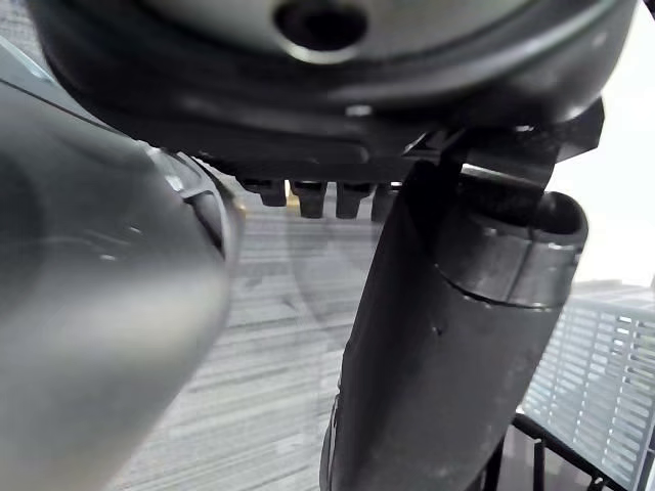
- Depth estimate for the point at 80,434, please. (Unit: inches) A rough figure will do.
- 5 in.
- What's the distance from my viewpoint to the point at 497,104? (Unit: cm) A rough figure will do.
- 4 cm.
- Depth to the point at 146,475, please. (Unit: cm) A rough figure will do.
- 71 cm.
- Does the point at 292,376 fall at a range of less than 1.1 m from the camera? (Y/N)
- Y.
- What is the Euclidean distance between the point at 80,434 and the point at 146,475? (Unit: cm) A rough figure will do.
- 81 cm.
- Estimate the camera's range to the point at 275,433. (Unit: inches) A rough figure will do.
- 33 in.
